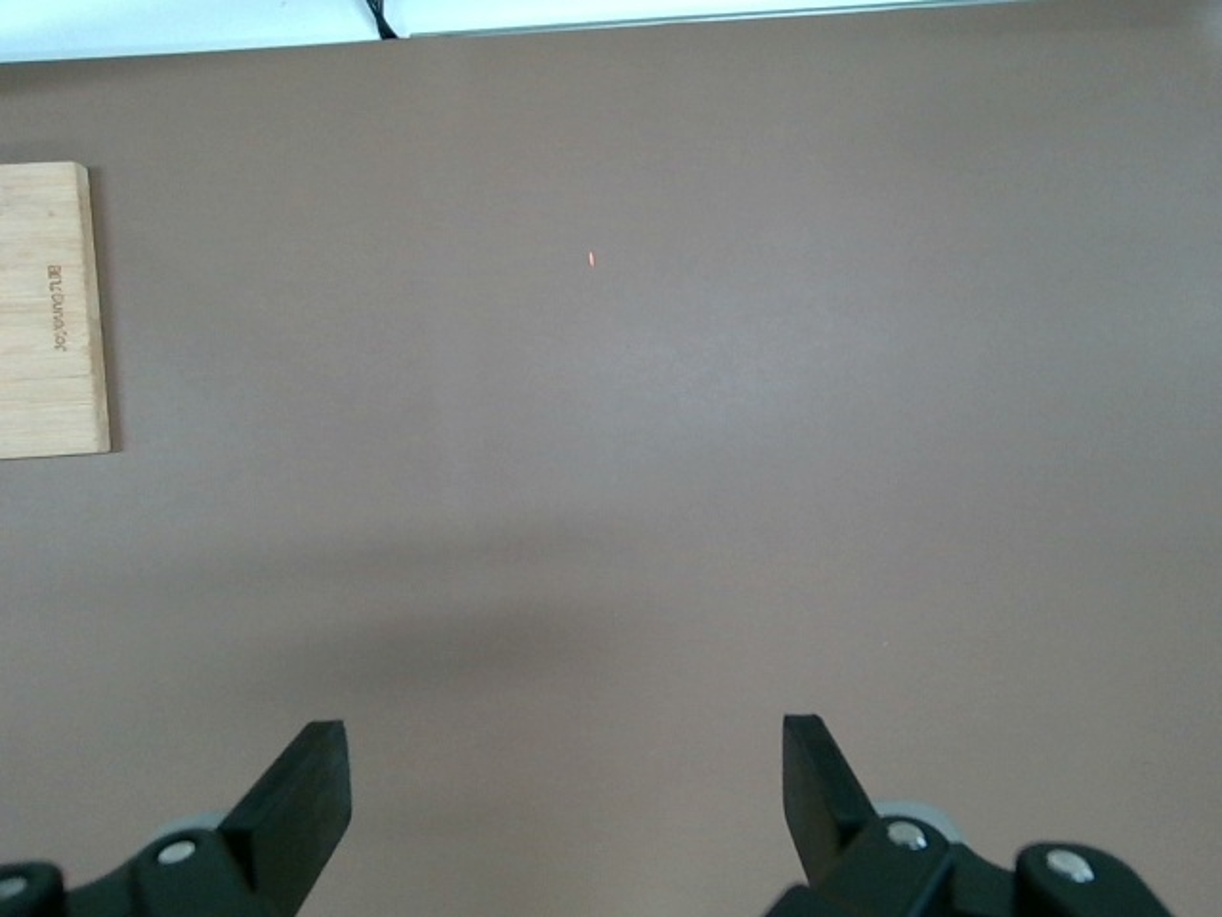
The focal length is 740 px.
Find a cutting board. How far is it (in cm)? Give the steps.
Position in the image: (52, 377)
Endpoints: (54, 163), (54, 455)
Size in the image = 455 - 163 = 292 px
True size ≈ 24.1 cm
Depth = focal length · true size / size in the image = 740 · 24.1 / 292 = 61.1 cm
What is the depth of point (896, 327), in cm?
63.0
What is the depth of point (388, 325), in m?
0.626
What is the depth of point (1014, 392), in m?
0.633
